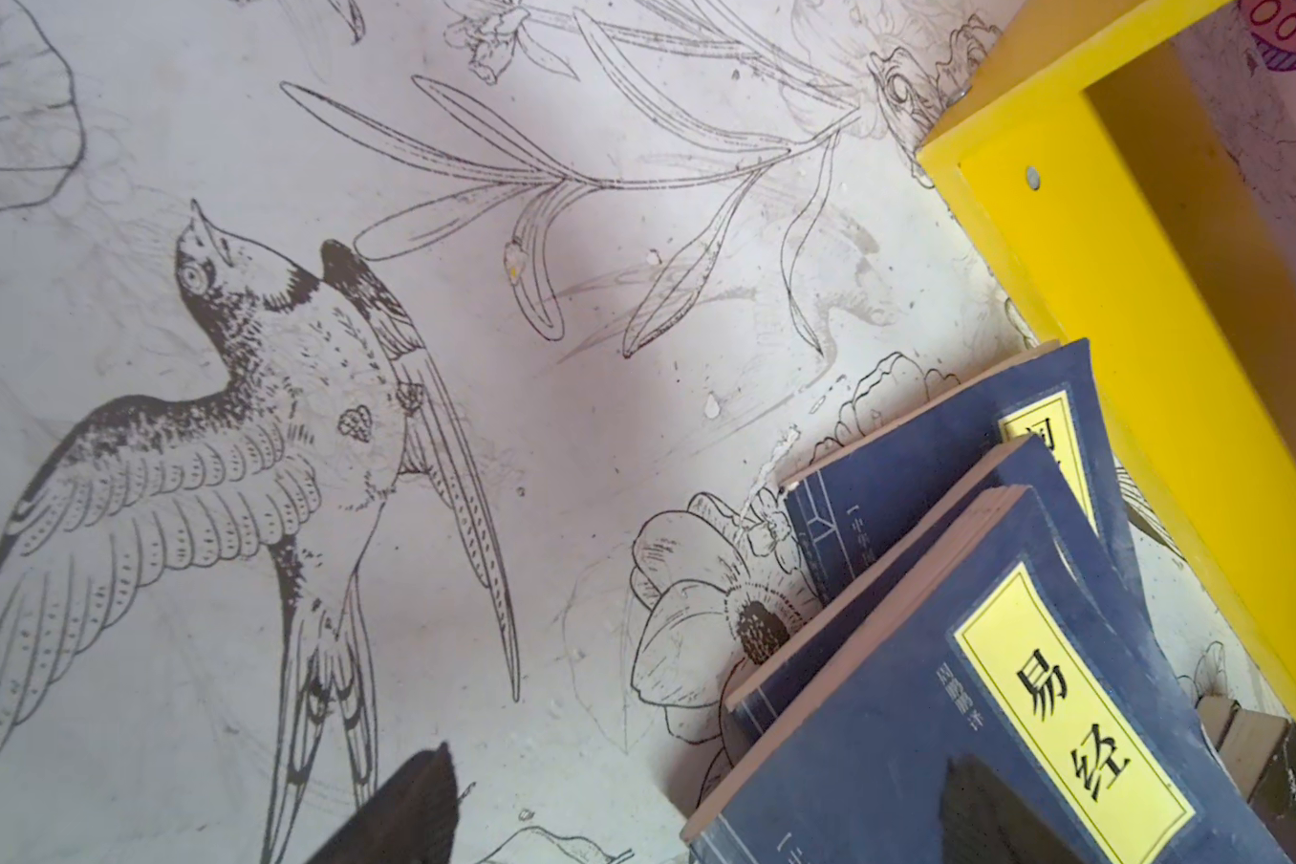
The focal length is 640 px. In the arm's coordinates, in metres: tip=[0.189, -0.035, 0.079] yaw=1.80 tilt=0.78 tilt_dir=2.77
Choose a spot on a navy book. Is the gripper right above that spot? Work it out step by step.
Navy book: pixel (1008, 663)
Going straight down, the gripper lands at: (538, 691)
Offset right in the picture ≈ 0.127 m
Offset up in the picture ≈ 0.000 m
Picture right, in the arm's axes = (cos(yaw), sin(yaw)) = (cos(1.80), sin(1.80)) = (-0.227, 0.974)
Picture up, in the arm's axes = (-sin(yaw), cos(yaw)) = (-0.974, -0.227)
Move = offset right × picture right + offset up × picture up = 0.127 × (-0.227, 0.974) + 0.000 × (-0.974, -0.227) = (-0.029, 0.124) m
New position = tip + move = (0.189, -0.035) + (-0.029, 0.124) = (0.160, 0.089) m
Length of the move = √((-0.029)² + 0.124²) = 0.127 m
Lined up (within 0.02 m)? 0.127 ≥ 0.02, so no
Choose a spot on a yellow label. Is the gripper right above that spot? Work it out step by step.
Yellow label: pixel (1129, 803)
Going straight down, the gripper lands at: (538, 691)
Offset right in the picture ≈ 0.165 m
Offset up in the picture ≈ -0.040 m
Picture right, in the arm's axes = (cos(yaw), sin(yaw)) = (cos(1.80), sin(1.80)) = (-0.227, 0.974)
Picture up, in the arm's axes = (-sin(yaw), cos(yaw)) = (-0.974, -0.227)
Move = offset right × picture right + offset up × picture up = 0.165 × (-0.227, 0.974) + (-0.040) × (-0.974, -0.227) = (0.002, 0.170) m
New position = tip + move = (0.189, -0.035) + (0.002, 0.170) = (0.191, 0.135) m
Length of the move = √(0.002² + 0.170²) = 0.170 m
Lined up (within 0.02 m)? 0.170 ≥ 0.02, so no
